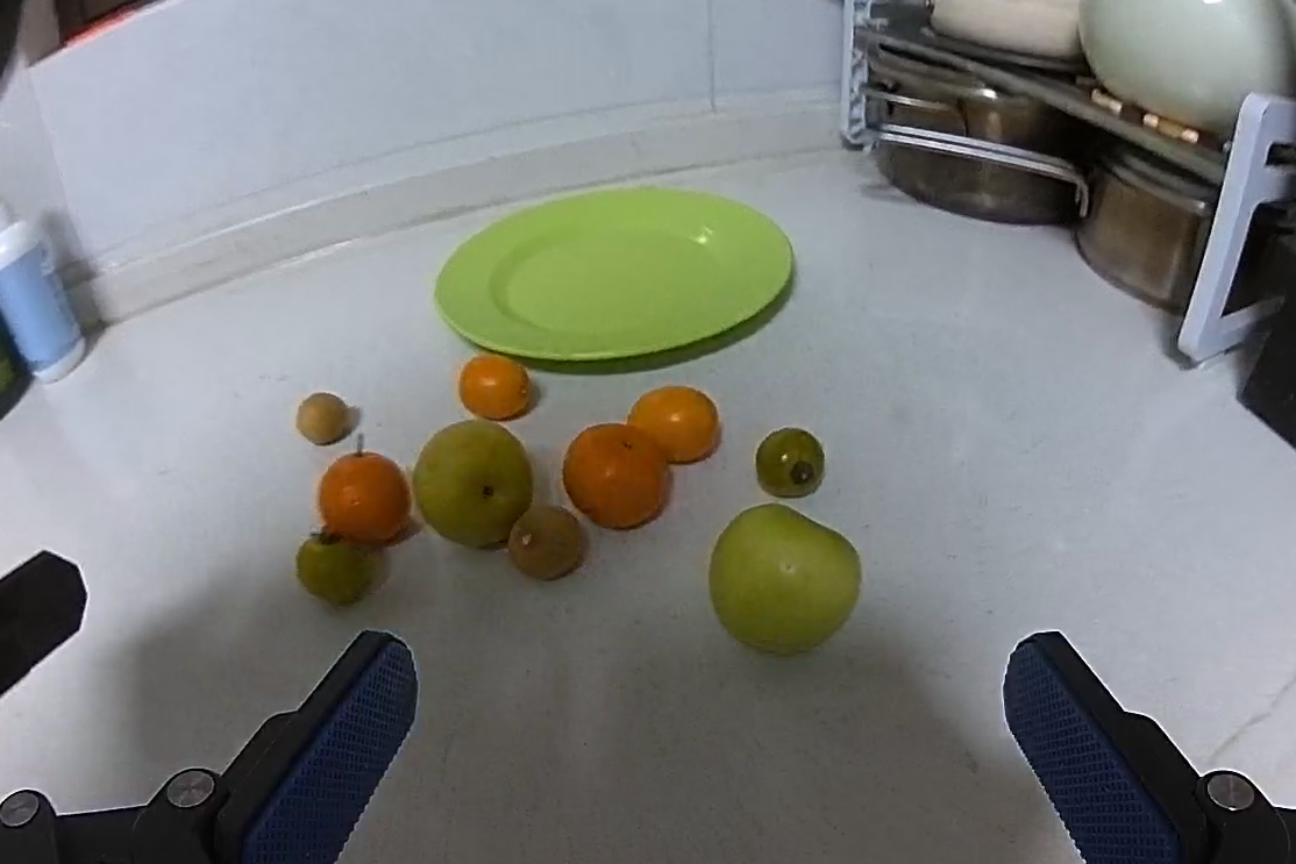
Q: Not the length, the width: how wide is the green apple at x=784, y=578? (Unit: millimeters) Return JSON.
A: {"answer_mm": 49}
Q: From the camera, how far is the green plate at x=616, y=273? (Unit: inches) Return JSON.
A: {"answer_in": 17.5}
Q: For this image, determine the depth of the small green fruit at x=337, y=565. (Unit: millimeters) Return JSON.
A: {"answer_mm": 244}
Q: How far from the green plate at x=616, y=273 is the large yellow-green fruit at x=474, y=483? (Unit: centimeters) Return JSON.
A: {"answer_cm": 22.4}
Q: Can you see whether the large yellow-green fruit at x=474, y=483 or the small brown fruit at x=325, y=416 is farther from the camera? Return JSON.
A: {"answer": "small brown fruit"}
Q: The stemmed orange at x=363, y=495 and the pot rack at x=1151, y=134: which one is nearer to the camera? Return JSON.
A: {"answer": "stemmed orange"}
